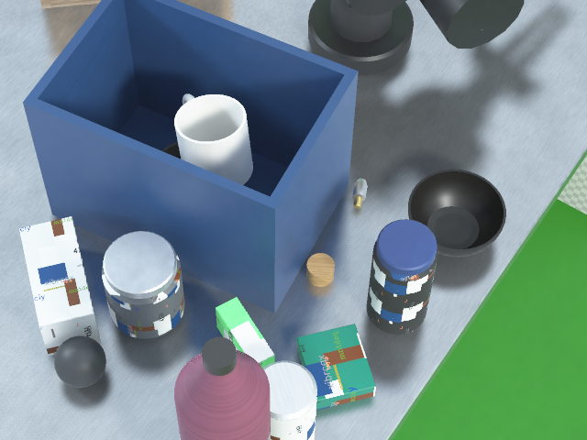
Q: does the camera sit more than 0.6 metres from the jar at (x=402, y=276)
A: yes
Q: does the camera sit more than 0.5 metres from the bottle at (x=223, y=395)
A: yes
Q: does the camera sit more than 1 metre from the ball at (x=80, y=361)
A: yes
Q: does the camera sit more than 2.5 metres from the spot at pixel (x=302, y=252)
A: no
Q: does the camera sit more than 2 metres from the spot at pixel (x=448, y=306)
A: no
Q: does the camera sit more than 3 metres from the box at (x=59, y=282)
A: no
